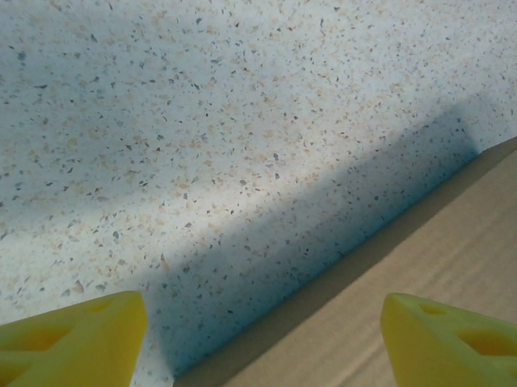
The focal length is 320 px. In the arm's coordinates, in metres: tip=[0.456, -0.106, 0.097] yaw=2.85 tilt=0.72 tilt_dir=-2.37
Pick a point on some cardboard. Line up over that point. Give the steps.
Cardboard: at (447, 251)
Where the gripper would land: (203, 276)
Error right in the picture: about 0.116 m
Error up in the picture: about 0.013 m
Picture right, in the arm's axes = (cos(yaw), sin(yaw)) = (cos(2.85), sin(2.85)) = (-0.958, 0.287)
Picture up, in the arm's axes = (-sin(yaw), cos(yaw)) = (-0.287, -0.958)
Move = error right * picture right + error up * picture up = 0.116 * (-0.958, 0.287) + 0.013 * (-0.287, -0.958) = (-0.115, 0.021) m
Goal = tip + move = (0.456, -0.106) + (-0.115, 0.021) = (0.341, -0.085) m
Distance to move = sqrt((-0.115)^2 + 0.021^2) = 0.117 m
Already lined up (within 0.02 m)? 0.117 >= 0.02, so no
